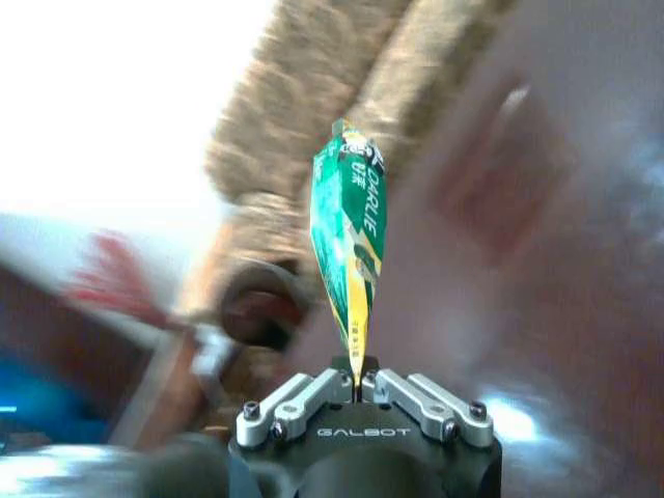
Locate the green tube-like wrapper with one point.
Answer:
(350, 239)

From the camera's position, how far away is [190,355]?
1.73 metres

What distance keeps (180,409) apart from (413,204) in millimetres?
1449

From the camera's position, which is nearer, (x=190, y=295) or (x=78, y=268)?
(x=190, y=295)

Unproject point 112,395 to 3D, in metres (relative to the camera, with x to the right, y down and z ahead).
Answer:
(-1.359, 0.641, 2.047)

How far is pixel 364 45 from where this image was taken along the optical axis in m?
1.54

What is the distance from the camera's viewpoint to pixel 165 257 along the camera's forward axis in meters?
2.18

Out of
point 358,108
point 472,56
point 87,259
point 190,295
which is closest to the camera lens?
point 472,56

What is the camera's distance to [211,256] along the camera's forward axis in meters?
1.79

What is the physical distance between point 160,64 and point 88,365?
141.3 cm

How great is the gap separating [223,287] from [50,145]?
4.670 ft

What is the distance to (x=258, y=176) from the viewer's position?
1723 millimetres

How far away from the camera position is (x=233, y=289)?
1.31m

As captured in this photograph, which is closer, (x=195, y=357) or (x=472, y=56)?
(x=472, y=56)

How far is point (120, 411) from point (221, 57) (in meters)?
1.70

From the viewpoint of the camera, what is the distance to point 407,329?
1.707 feet

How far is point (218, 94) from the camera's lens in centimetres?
188.1

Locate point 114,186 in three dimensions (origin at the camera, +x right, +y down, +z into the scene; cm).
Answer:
(-130.9, -31.2, 199.3)
